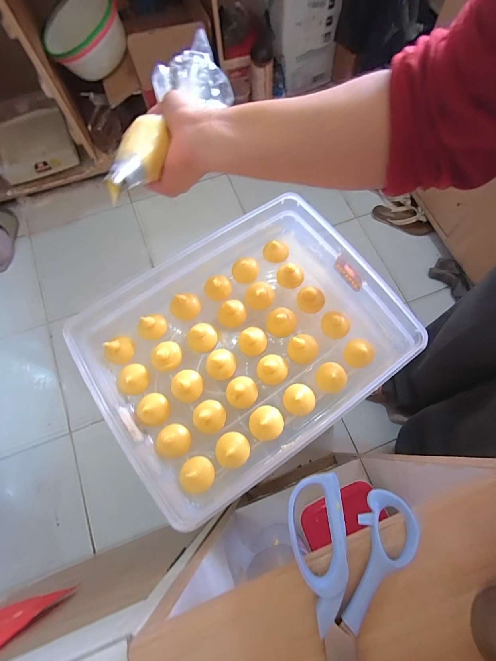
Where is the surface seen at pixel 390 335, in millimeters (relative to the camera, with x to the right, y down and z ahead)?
(204, 10, 405)

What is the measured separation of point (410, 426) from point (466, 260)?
2.005 feet

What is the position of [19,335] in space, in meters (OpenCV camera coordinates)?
(-0.735, 0.027, 1.033)

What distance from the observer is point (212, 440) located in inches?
14.90

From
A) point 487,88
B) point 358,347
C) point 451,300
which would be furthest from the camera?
point 451,300

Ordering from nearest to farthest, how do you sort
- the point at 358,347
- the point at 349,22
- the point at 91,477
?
1. the point at 358,347
2. the point at 91,477
3. the point at 349,22

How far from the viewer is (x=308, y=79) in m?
1.284

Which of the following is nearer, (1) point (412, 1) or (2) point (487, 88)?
(2) point (487, 88)

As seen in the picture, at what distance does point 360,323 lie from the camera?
17.09 inches

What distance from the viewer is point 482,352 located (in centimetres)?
51.7

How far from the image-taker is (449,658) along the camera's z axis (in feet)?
0.506

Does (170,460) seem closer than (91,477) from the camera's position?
Yes

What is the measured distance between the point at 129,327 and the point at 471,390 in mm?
687

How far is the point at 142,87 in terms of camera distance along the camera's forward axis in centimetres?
106.4

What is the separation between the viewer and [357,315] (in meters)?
0.436

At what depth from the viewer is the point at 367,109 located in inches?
10.44

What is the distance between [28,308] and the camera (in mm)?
1070

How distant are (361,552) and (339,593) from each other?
0.028 metres

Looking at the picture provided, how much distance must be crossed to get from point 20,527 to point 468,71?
120.2 centimetres

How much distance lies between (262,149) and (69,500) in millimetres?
976

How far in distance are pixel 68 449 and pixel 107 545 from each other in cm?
29.3

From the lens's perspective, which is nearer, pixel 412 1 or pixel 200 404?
pixel 200 404

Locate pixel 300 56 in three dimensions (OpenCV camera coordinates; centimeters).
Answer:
(20.7, -100.3, 119.2)
